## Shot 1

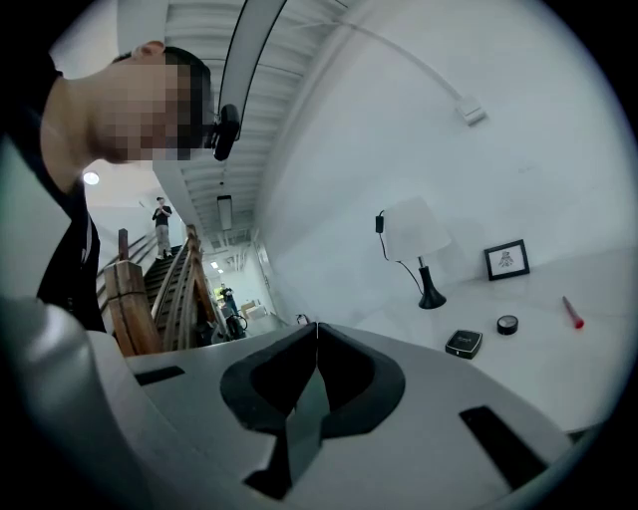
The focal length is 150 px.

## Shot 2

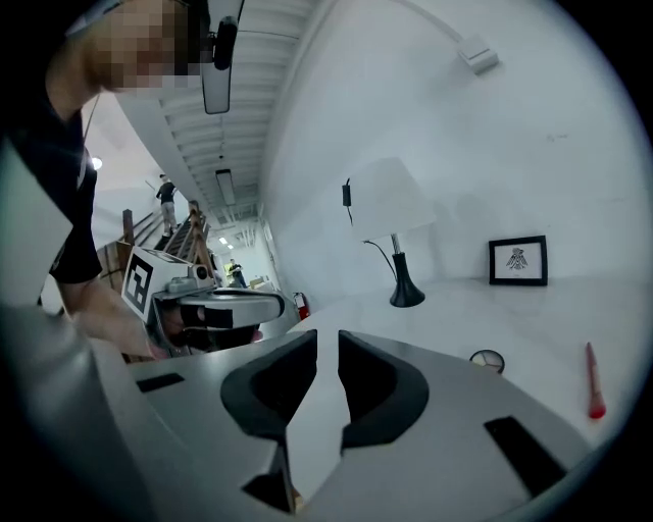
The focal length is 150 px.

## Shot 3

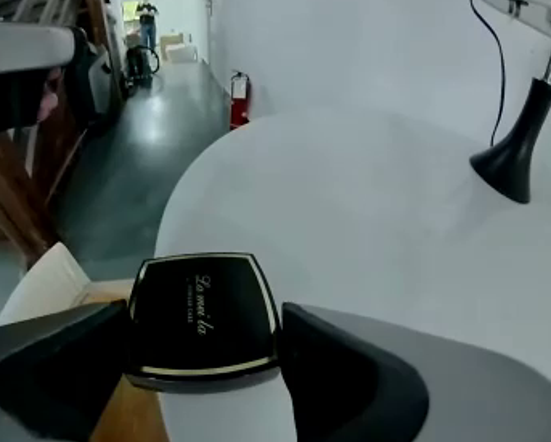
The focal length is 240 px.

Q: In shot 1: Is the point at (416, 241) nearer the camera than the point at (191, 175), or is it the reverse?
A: point at (416, 241)
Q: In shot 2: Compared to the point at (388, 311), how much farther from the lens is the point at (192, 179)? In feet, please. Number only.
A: 4.9
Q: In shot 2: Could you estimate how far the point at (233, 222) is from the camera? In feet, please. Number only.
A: 13.3
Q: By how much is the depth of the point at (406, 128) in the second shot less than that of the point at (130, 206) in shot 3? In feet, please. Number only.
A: 2.6
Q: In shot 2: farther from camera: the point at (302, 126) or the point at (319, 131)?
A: point at (302, 126)
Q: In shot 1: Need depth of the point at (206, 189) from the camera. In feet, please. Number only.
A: 6.4
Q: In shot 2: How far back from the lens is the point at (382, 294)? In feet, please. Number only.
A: 1.6
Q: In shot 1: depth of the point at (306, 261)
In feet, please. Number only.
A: 5.1
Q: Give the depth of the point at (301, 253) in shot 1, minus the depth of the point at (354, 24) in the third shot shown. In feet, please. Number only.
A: 3.2
